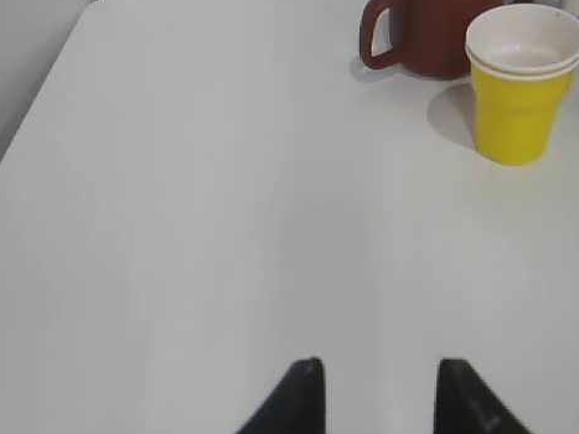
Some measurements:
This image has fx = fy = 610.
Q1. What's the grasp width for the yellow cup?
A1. 59 millimeters.

